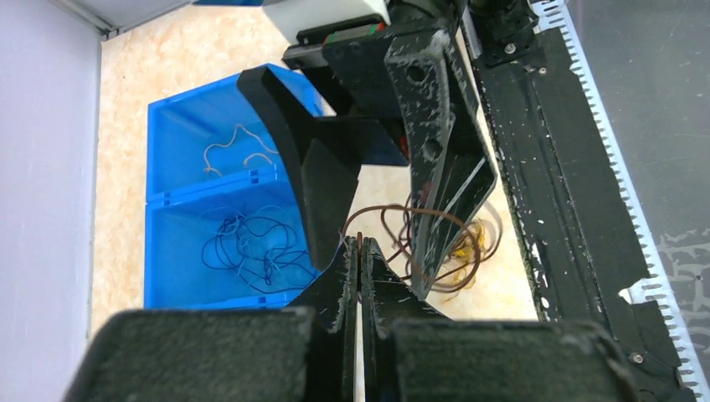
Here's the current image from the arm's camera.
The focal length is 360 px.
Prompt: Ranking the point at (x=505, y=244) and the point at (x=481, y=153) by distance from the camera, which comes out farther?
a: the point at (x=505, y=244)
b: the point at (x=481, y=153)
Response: a

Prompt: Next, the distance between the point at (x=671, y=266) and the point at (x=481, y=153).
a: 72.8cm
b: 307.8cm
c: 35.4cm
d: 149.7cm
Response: c

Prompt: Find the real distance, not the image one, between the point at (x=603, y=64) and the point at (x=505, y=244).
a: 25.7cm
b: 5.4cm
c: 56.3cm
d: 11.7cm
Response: a

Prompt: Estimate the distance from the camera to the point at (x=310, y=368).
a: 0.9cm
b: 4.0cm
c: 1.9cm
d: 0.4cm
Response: b

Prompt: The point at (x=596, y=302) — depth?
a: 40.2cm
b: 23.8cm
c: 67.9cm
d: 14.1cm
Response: a

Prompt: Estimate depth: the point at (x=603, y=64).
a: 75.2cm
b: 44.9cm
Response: b

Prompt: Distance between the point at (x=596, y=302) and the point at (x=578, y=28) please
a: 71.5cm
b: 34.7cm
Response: b

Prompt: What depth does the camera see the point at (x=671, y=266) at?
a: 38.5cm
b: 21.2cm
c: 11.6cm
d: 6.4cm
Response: a

